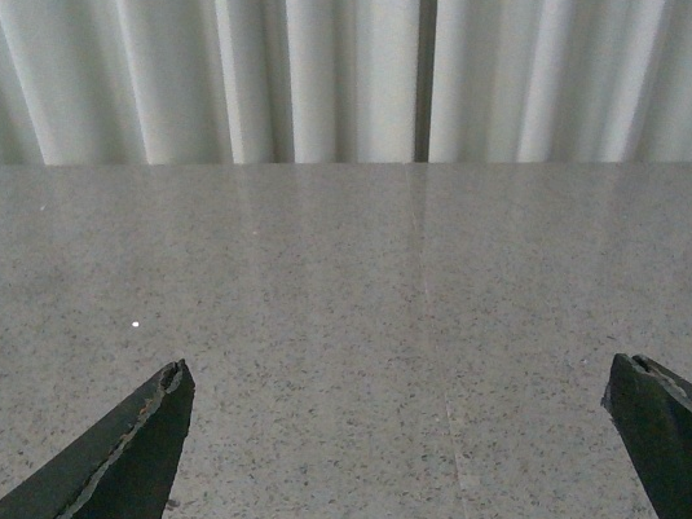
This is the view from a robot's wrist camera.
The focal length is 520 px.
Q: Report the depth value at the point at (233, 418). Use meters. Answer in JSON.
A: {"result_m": 0.301}
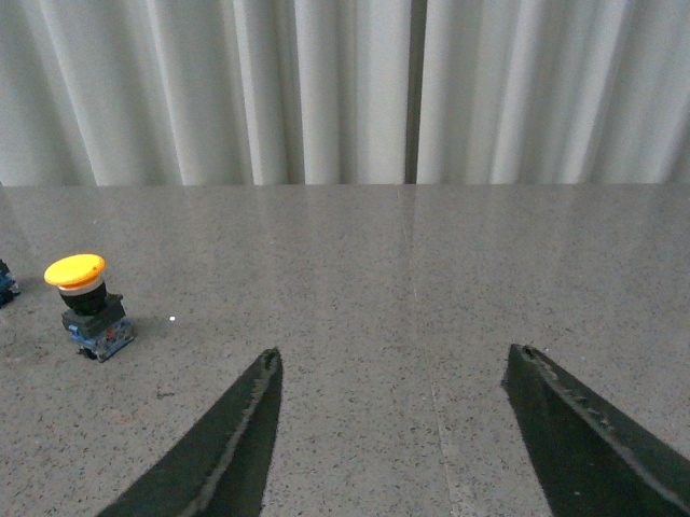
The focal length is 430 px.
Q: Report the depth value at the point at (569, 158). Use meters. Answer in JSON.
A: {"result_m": 0.665}
